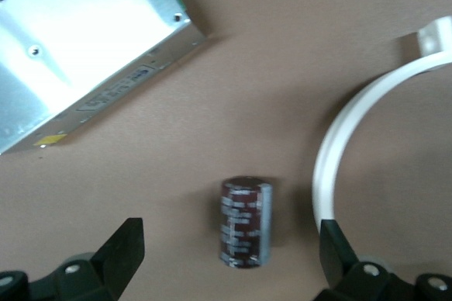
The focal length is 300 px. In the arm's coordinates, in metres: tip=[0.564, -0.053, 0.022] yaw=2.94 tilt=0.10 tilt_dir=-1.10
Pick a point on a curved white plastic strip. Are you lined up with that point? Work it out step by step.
Curved white plastic strip: pixel (436, 37)
Spot straight below the gripper: (232, 232)
Offset right in the picture: about 0.113 m
Offset up in the picture: about 0.106 m
Picture right, in the arm's axes = (cos(yaw), sin(yaw)) = (cos(2.94), sin(2.94)) = (-0.980, 0.200)
Picture up, in the arm's axes = (-sin(yaw), cos(yaw)) = (-0.200, -0.980)
Move = offset right * picture right + offset up * picture up = 0.113 * (-0.980, 0.200) + 0.106 * (-0.200, -0.980) = (-0.132, -0.081) m
New position = tip + move = (0.564, -0.053) + (-0.132, -0.081) = (0.432, -0.134) m
Length of the move = sqrt((-0.132)^2 + (-0.081)^2) = 0.155 m
Lined up (within 0.02 m)? 0.155 >= 0.02, so no
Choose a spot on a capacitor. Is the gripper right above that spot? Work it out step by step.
Capacitor: pixel (246, 195)
Spot straight below the gripper: (232, 232)
Offset right in the picture: about 0.008 m
Offset up in the picture: about 0.021 m
Picture right, in the arm's axes = (cos(yaw), sin(yaw)) = (cos(2.94), sin(2.94)) = (-0.980, 0.200)
Picture up, in the arm's axes = (-sin(yaw), cos(yaw)) = (-0.200, -0.980)
Move = offset right * picture right + offset up * picture up = 0.008 * (-0.980, 0.200) + 0.021 * (-0.200, -0.980) = (-0.012, -0.019) m
New position = tip + move = (0.564, -0.053) + (-0.012, -0.019) = (0.552, -0.072) m
Length of the move = sqrt((-0.012)^2 + (-0.019)^2) = 0.022 m
Lined up (within 0.02 m)? 0.022 >= 0.02, so no
